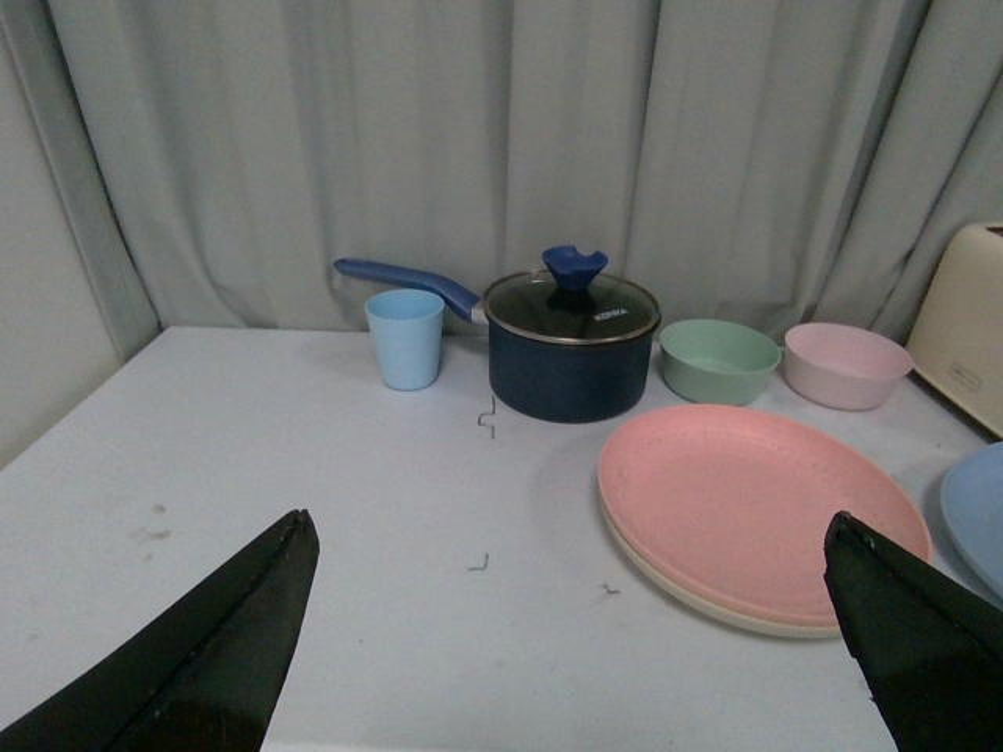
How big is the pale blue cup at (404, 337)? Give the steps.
True size ≈ 10.2 cm
Opposite edges: (404, 289), (404, 389)
Size in pixels = 389 − 289 = 100 px
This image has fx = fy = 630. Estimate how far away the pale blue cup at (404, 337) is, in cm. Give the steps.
Depth = focal length × true size / size in pixels = 630 × 10.2 / 100 = 64.3 cm
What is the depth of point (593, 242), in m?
0.648
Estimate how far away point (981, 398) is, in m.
0.577
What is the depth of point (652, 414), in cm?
52.9
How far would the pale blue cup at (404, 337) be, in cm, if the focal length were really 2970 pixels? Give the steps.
Depth = focal length × true size / size in pixels = 2970 × 10.2 / 100 = 302.9 cm
